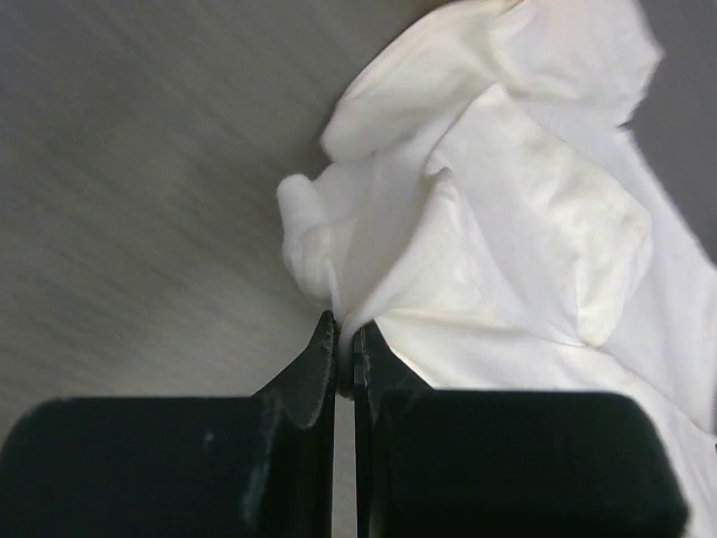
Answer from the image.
Query: Is the surface at (134,443) in front of the surface at (16,340), as seen from the camera?
A. Yes B. No
Result: A
Query: Between the surface at (36,378) and the surface at (673,356), what's closest to the camera?
A. the surface at (673,356) B. the surface at (36,378)
Result: B
Query: Determine whether the surface at (1,149) is positioned at a distance of less than 90 mm from the camera.
A. No B. Yes
Result: A
Query: Depth check: is the surface at (180,306) in front of the surface at (686,160) from the camera's point of view?
A. No B. Yes
Result: B
Query: Could you work out the distance between the surface at (673,356) and the surface at (1,149)?
A. 637 mm B. 314 mm C. 1295 mm D. 155 mm
Result: A
Query: What is the distance between the surface at (16,340) and the surface at (686,160), measured point to point?
A. 637 mm B. 1195 mm C. 340 mm D. 181 mm
Result: A
